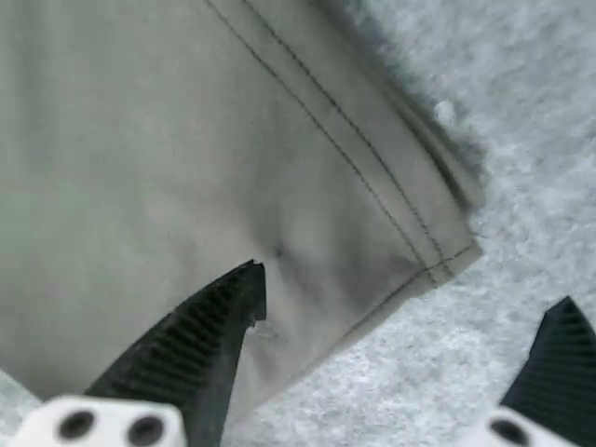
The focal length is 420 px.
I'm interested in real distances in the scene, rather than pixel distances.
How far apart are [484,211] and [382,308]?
0.05m

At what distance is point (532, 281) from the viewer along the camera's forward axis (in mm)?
148

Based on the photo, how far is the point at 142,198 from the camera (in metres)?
0.16

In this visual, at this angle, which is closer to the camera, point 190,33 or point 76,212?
point 190,33

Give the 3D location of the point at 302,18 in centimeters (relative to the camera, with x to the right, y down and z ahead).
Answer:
(0.3, -5.9, 12.6)

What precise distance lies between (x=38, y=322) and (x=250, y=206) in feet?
0.39

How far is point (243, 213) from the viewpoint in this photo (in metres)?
0.15

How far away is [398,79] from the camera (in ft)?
0.42

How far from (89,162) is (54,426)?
110mm

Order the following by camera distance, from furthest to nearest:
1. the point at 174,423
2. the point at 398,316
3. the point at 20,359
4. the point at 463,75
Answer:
the point at 20,359 > the point at 398,316 > the point at 463,75 > the point at 174,423

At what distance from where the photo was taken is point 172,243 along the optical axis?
0.17 metres

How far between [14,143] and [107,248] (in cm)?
5.2

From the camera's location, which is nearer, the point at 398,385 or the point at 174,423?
the point at 174,423

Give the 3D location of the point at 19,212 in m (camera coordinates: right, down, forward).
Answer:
(-0.112, -0.002, 0.174)

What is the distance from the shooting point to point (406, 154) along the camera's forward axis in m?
0.14

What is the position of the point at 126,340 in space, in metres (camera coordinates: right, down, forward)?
(-0.071, 0.052, 0.181)

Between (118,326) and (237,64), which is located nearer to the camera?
(237,64)

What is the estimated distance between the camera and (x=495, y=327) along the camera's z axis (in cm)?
15.7

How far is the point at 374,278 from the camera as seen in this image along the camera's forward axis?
155 mm

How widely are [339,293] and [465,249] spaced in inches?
1.86

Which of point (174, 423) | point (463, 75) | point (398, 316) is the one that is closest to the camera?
point (174, 423)

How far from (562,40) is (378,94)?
0.05m

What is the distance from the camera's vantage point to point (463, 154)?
135 mm
